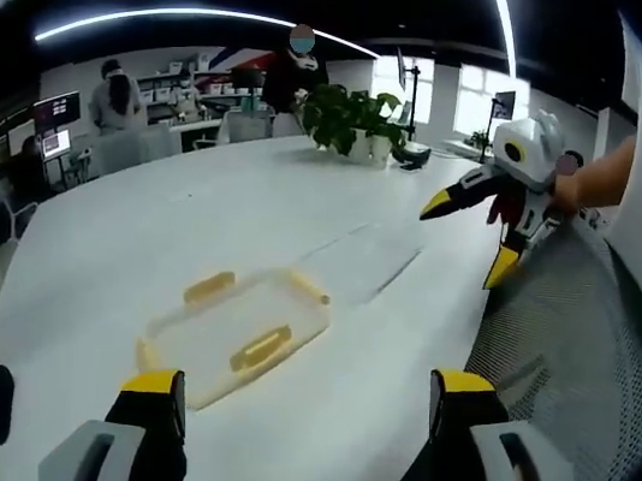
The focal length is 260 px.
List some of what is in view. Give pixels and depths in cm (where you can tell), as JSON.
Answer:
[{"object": "smooth white table", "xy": [182, 223], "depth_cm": 41.3}, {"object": "flat clear container", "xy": [236, 336]}]

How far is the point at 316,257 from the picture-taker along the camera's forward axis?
347mm

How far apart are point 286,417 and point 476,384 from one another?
144mm

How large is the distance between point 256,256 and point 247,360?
0.575 feet

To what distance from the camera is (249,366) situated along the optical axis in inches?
7.32

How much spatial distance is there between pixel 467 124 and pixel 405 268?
5617 millimetres

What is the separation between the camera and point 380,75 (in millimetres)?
5080

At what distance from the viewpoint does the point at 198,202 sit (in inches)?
19.42

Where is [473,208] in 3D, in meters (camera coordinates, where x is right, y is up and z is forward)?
(0.418, 0.093, 0.609)

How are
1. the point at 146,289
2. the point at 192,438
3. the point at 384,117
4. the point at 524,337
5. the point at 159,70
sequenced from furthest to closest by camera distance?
the point at 159,70
the point at 384,117
the point at 146,289
the point at 524,337
the point at 192,438

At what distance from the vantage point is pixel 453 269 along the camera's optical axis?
350 millimetres

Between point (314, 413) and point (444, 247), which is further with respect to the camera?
point (444, 247)

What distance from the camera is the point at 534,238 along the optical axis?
0.687 ft

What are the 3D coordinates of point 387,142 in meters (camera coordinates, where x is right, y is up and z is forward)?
(0.231, 0.343, 0.823)

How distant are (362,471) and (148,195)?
0.685 meters

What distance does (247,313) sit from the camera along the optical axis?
251 mm

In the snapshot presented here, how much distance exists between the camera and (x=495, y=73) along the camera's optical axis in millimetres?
3613

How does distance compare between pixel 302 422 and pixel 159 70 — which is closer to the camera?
pixel 302 422
